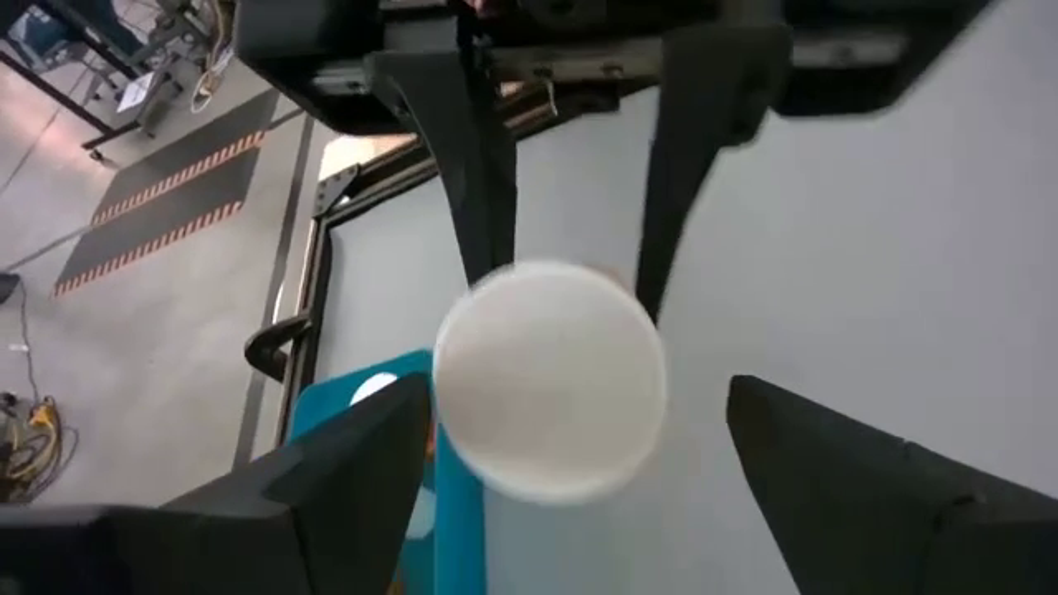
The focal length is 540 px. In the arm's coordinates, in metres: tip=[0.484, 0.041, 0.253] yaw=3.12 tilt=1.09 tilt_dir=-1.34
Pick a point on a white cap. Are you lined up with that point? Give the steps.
White cap: pixel (554, 380)
Where the gripper would land if lowered straight down: (583, 395)
Error right in the picture ~ -0.001 m
Error up in the picture ~ -0.004 m
Picture right, in the arm's axes = (cos(yaw), sin(yaw)) = (cos(3.12), sin(3.12)) = (-1.000, 0.022)
Picture up, in the arm's axes = (-sin(yaw), cos(yaw)) = (-0.022, -1.000)
Move = error right * picture right + error up * picture up = -0.001 * (-1.000, 0.022) + (-0.004) * (-0.022, -1.000) = (0.001, 0.004) m
Target = tip + move = (0.484, 0.041) + (0.001, 0.004) = (0.485, 0.045) m
Distance to move = sqrt(0.001**2 + 0.004**2) = 0.004 m
Lined up (within 0.02 m)? 0.004 < 0.02, so yes
